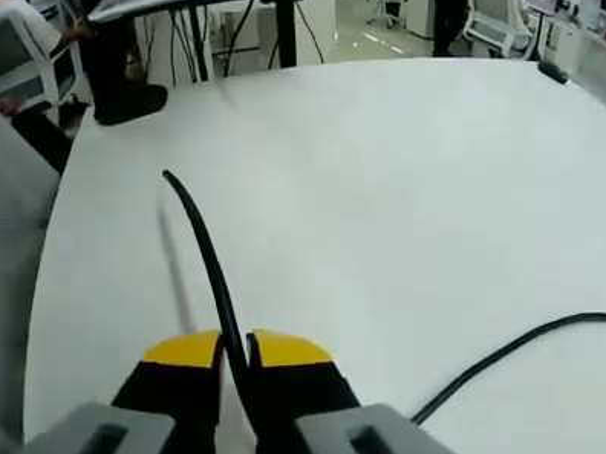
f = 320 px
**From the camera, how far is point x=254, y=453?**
Around 0.131 meters.

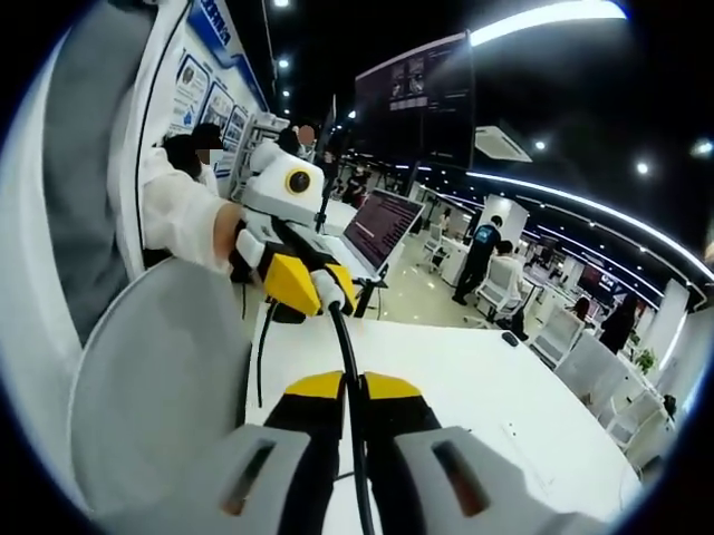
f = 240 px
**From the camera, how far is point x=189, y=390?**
Around 0.224 meters.

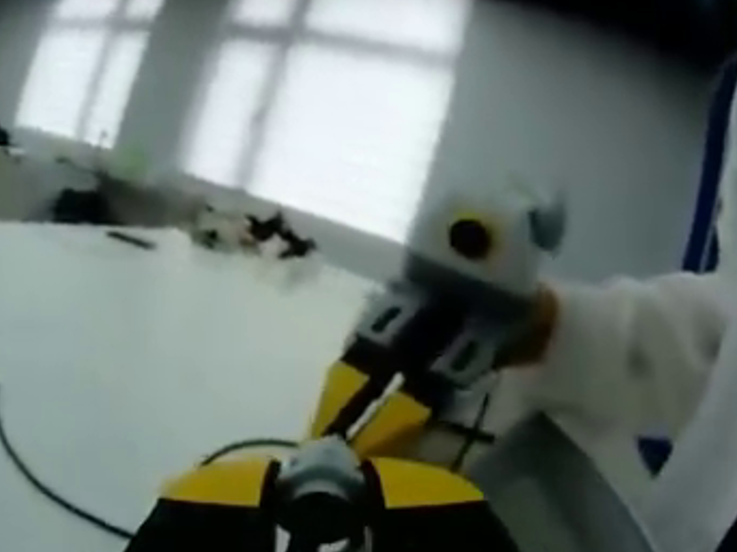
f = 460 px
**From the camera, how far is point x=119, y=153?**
Around 2.966 meters.

